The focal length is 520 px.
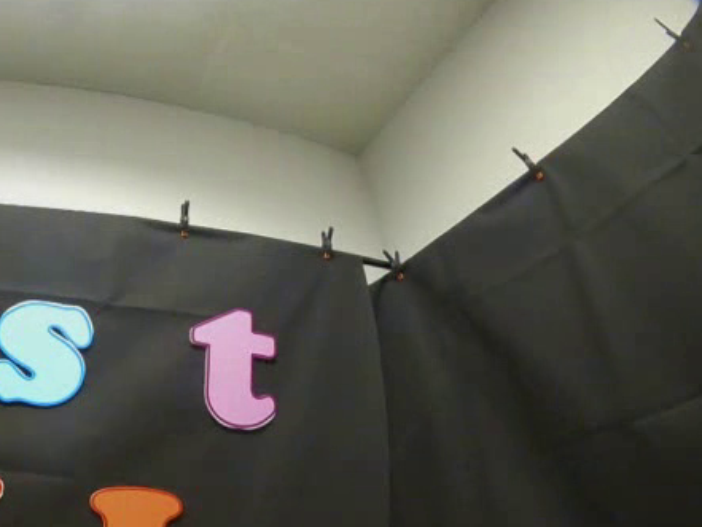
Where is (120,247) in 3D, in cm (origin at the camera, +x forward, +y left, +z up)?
(98.8, 47.1, 4.7)

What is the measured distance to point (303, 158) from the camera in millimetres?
2447

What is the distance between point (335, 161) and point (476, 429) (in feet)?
6.281

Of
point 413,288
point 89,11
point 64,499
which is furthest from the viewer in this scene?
point 89,11

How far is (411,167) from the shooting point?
2.178m

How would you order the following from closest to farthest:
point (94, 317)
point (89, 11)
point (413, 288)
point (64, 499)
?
point (64, 499)
point (94, 317)
point (413, 288)
point (89, 11)

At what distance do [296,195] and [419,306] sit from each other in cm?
129.0

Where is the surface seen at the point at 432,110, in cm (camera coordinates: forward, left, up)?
(212.5, -41.5, 73.5)

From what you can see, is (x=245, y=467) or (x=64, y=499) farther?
(x=245, y=467)

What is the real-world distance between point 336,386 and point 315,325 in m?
0.160

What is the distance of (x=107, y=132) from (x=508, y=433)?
6.449 feet

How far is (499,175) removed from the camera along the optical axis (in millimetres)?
1724

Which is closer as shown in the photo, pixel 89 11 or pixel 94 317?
pixel 94 317

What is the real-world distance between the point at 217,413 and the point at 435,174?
148.0cm

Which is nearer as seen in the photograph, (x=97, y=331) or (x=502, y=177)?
(x=97, y=331)

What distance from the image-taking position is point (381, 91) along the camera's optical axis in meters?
2.304

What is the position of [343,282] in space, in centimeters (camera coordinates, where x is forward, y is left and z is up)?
(123.3, 2.0, -5.1)

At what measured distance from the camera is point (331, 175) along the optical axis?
2468 millimetres

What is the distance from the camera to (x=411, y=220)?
2.096 meters

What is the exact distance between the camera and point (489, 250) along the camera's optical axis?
0.950 m

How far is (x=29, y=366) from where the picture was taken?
74.1cm

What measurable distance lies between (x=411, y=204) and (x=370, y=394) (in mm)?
1215

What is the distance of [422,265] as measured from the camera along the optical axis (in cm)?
111.2
